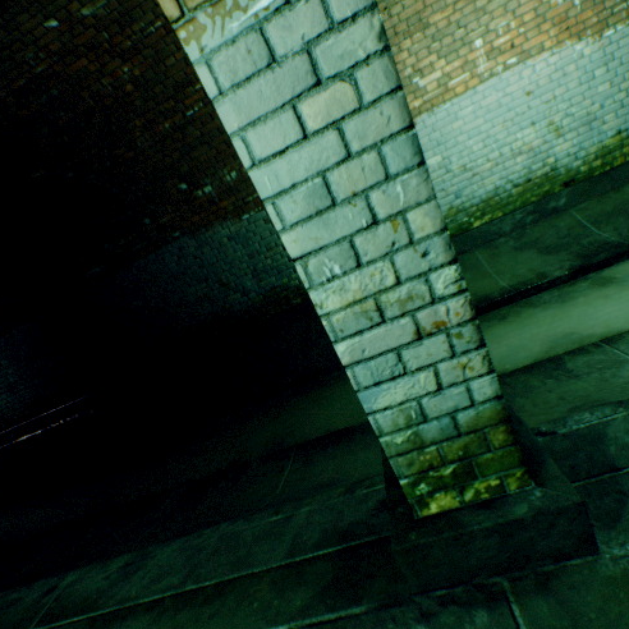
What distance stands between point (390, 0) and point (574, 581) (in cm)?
591

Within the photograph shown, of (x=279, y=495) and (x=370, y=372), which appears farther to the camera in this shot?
(x=279, y=495)

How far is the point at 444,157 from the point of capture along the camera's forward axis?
5721 millimetres

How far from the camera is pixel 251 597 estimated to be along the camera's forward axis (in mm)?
1702

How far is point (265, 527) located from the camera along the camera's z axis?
2.11 meters

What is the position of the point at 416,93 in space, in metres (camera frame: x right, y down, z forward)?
(1.30, -2.80, 5.52)

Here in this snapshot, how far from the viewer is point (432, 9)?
5183 mm

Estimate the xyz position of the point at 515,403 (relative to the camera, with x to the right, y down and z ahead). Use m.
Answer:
(1.34, 0.60, 2.70)

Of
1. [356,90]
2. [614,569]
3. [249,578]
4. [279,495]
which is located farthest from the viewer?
[279,495]

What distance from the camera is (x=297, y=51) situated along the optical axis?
107 centimetres

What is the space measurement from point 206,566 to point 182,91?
546 cm

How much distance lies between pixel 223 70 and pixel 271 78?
5.0 inches

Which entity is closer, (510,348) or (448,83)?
(510,348)

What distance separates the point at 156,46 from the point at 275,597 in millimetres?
5698

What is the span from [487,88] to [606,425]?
16.5 ft

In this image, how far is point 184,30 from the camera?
1.07 metres

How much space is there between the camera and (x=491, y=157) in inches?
223

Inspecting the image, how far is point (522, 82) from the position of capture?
5.41 metres

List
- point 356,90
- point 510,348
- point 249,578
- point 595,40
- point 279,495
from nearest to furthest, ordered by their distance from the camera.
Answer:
point 356,90 → point 249,578 → point 279,495 → point 510,348 → point 595,40

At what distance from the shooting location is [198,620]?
5.59ft

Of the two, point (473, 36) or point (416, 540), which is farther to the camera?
point (473, 36)

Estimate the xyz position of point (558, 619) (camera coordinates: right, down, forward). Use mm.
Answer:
(741, 930, 1181)

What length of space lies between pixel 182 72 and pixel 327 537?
5.53 m
